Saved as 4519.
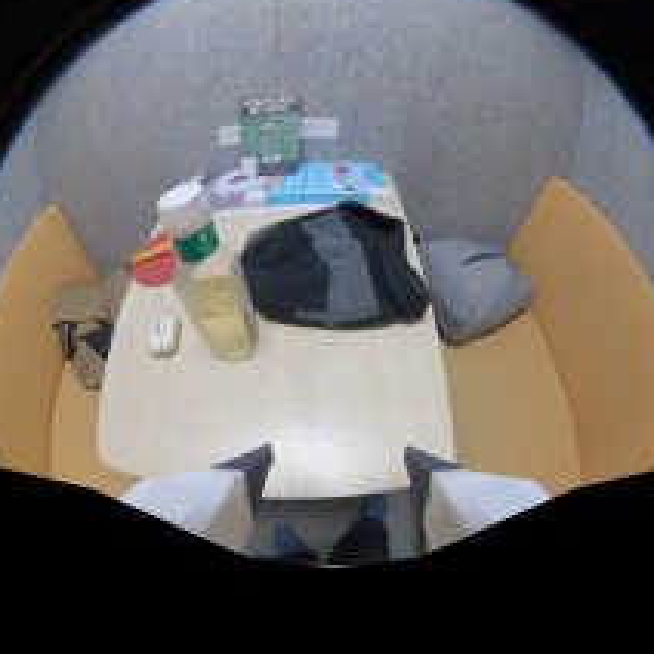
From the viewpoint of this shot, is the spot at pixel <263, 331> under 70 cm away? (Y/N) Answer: Y
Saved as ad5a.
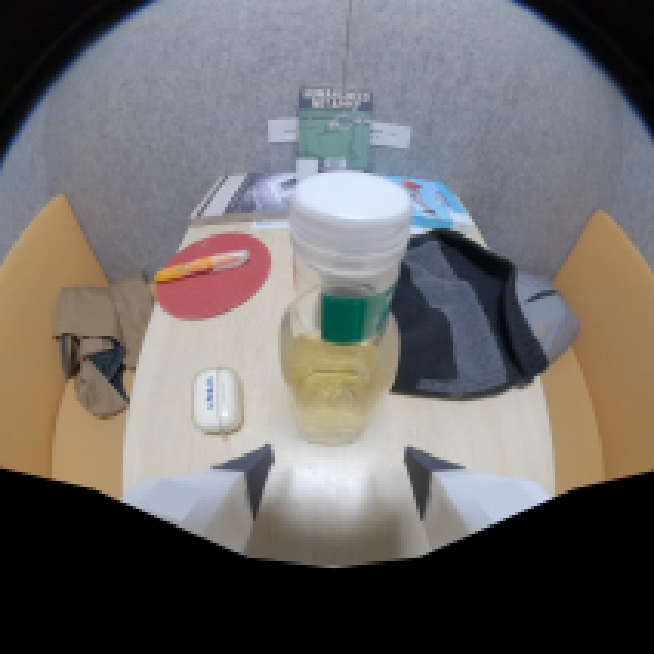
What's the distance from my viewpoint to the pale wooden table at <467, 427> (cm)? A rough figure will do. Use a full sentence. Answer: Along the camera's viewing axis, the pale wooden table at <467, 427> is 22 cm out.
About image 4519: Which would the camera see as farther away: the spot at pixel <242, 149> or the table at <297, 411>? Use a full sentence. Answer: As for the spot at pixel <242, 149> and the table at <297, 411>, the farther away is the spot at pixel <242, 149>.
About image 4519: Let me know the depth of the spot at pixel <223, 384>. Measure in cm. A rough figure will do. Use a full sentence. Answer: In camera coordinates, the spot at pixel <223, 384> has a depth of 29 cm.
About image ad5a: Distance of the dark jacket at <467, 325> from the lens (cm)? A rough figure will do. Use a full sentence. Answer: The camera depth at the dark jacket at <467, 325> is 27 cm.
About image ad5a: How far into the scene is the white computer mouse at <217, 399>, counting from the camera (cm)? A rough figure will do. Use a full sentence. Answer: The white computer mouse at <217, 399> has a depth from the camera of 21 cm.
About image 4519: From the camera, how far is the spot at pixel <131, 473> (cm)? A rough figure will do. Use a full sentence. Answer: Looking through the camera, the spot at pixel <131, 473> is about 21 cm away.
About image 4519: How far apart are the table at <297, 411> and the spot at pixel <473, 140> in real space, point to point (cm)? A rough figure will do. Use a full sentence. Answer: A string stretched from the table at <297, 411> to the spot at pixel <473, 140> would measure 77 cm.
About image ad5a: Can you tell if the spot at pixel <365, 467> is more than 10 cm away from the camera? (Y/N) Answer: Y
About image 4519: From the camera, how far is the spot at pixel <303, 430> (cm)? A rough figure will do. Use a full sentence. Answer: Seen from the camera, the spot at pixel <303, 430> lies at a depth of 26 cm.
